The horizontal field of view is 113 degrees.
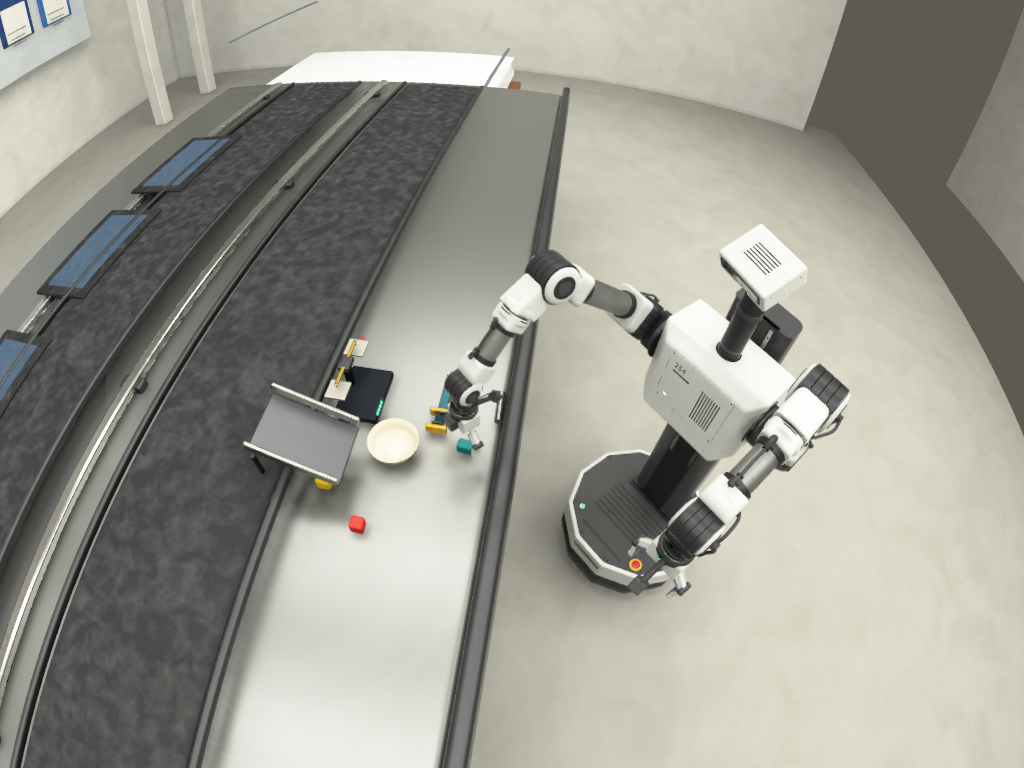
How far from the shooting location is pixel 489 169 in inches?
91.14

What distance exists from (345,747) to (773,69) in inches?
293.18

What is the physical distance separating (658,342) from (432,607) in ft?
2.815

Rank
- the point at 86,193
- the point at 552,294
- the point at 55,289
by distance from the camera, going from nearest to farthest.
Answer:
1. the point at 552,294
2. the point at 55,289
3. the point at 86,193

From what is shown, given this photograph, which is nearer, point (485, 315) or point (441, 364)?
point (441, 364)

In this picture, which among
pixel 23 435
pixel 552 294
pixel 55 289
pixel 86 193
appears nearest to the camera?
pixel 552 294

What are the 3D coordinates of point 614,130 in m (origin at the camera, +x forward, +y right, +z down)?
(4.756, 1.041, -2.575)

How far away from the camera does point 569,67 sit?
573.5cm

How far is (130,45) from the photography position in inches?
186.61

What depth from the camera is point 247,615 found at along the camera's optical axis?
3.340ft

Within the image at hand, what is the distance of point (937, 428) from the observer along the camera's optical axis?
2.614m

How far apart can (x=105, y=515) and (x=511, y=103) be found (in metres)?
3.014

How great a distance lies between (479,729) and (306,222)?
204.8cm

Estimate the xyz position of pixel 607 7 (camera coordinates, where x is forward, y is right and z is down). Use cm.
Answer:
(502.8, 115.4, -454.9)

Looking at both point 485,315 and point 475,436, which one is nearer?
point 475,436

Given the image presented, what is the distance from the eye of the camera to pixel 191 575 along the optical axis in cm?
101.1

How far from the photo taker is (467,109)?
8.678 feet

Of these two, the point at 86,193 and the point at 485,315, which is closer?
the point at 485,315

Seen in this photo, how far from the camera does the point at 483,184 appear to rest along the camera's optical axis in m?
2.218

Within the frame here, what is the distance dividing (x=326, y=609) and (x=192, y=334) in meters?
1.082

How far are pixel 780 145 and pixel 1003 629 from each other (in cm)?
549.7

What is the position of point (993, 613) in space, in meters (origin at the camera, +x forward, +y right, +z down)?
(1.803, 2.718, 1.296)

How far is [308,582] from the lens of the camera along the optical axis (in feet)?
3.578
